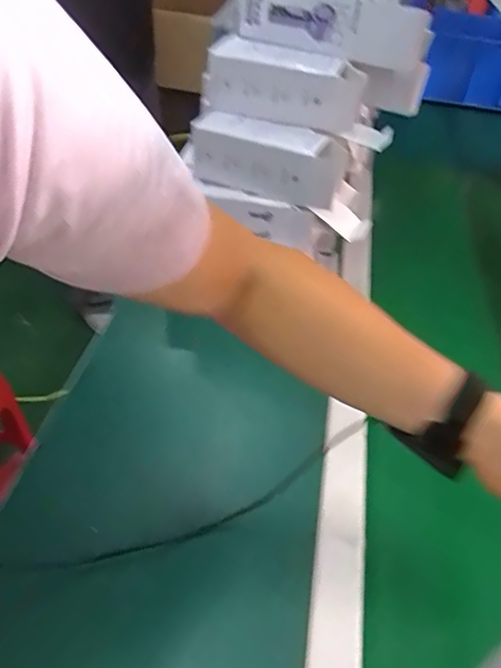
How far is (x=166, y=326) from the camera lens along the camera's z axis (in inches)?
26.99

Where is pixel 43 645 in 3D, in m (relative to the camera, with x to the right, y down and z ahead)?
(-0.161, 0.241, 0.427)

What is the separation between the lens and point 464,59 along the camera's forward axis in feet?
4.44

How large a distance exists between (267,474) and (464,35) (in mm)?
1244

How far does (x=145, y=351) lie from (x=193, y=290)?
0.27 m

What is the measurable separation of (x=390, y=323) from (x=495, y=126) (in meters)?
1.21

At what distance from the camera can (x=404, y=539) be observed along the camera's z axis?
54.6 centimetres

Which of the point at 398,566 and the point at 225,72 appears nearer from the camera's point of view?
the point at 398,566

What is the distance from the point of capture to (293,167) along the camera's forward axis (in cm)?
65.3

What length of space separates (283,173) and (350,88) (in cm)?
12.5

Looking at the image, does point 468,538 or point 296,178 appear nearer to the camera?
point 468,538

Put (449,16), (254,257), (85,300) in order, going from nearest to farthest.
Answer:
(254,257) → (449,16) → (85,300)

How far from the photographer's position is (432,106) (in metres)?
1.42

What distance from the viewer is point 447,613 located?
0.51 metres

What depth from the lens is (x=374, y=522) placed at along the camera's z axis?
57.1 cm

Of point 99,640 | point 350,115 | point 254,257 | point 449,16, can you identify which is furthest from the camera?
point 449,16

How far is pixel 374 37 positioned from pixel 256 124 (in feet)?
0.57

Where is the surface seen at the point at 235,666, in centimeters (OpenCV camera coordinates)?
(-1.2, 26.4, 43.4)

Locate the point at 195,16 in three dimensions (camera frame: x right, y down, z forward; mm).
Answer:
(-163, -934, 1620)

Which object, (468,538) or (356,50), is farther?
(356,50)

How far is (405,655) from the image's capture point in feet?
1.69

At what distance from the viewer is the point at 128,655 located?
43.4 cm

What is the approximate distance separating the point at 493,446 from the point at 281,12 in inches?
22.73
